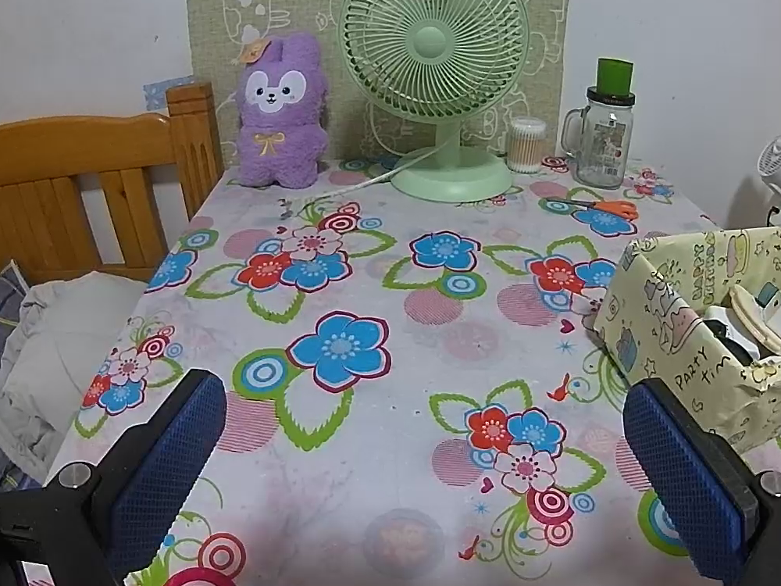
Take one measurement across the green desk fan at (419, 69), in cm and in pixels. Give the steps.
Real span ≈ 20.1 cm
Edges: (344, 60), (515, 81)
Span in the image = √((515 − 344)² + (81 − 60)²) = 172 px
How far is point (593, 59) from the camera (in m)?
0.722
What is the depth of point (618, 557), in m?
0.217
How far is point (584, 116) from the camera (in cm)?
65.5
